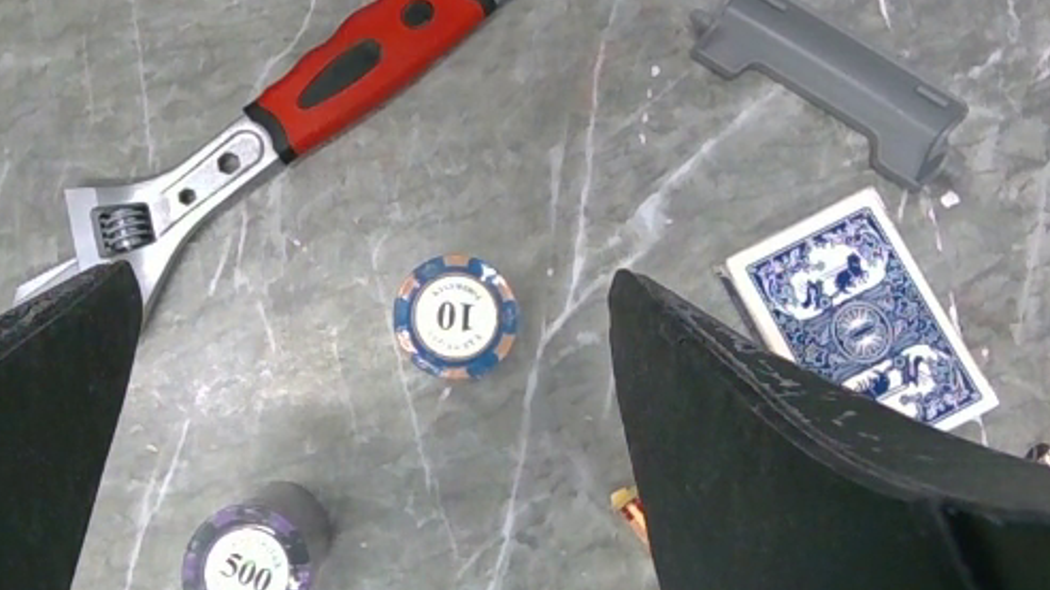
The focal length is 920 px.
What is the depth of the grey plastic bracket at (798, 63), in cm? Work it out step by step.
Physical size ≈ 10.8 cm
Endpoints: (711, 10), (944, 152)
Apparent size = sqrt((944 - 711)^2 + (152 - 10)^2) = 273 px
Distance = focal length * physical size / apparent size = 920 * 10.8 / 273 = 36.4 cm
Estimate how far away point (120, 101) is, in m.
0.39
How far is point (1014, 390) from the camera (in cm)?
35.2
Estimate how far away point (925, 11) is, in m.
0.39
